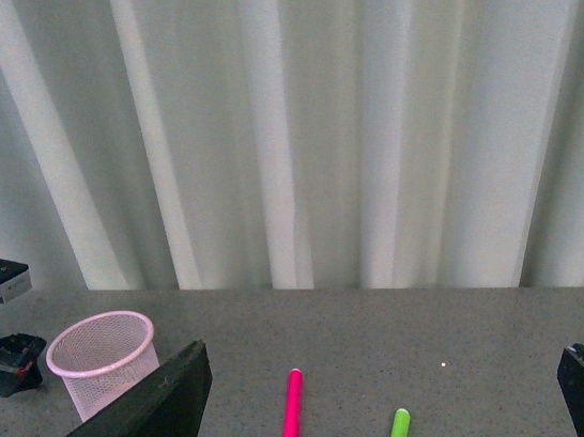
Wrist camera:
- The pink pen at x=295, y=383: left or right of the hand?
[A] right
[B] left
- B
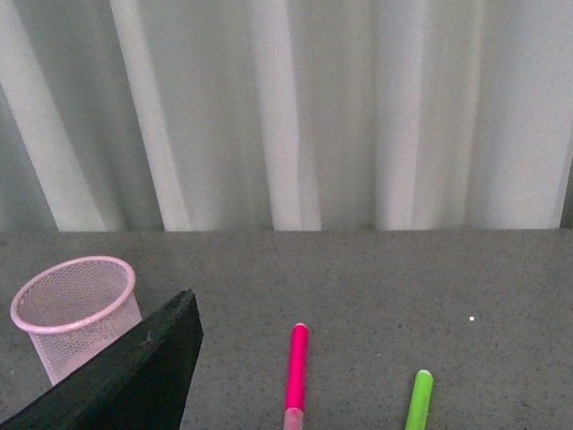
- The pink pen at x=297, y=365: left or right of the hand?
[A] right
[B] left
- B
